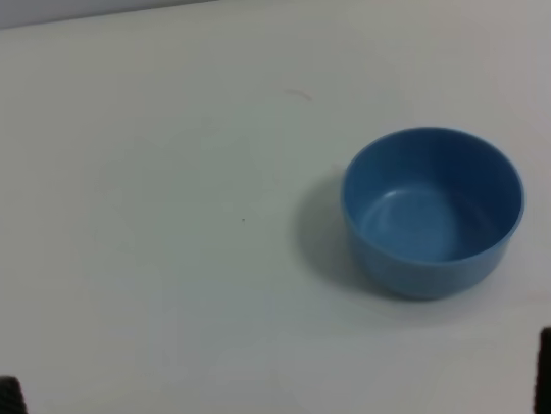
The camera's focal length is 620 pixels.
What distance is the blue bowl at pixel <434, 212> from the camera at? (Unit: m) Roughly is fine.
0.46m.
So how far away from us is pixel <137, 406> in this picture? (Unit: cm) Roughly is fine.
39cm.
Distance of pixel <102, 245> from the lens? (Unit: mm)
479mm.
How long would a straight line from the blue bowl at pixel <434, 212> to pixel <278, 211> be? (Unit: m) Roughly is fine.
0.12m.
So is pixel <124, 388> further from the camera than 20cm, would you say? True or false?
True.
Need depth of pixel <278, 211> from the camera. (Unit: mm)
487mm.
